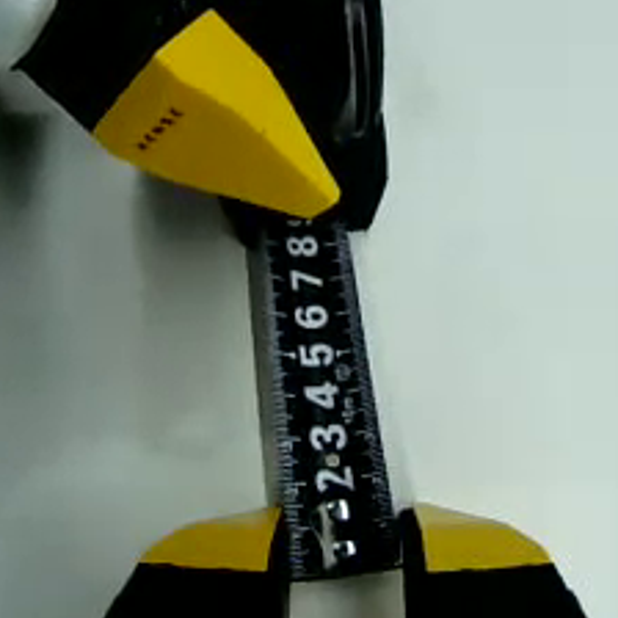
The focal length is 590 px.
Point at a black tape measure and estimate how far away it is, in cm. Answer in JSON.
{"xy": [321, 420], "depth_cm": 12.6}
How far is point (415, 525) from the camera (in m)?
0.098
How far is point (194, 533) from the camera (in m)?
0.090
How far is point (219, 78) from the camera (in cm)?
10.2
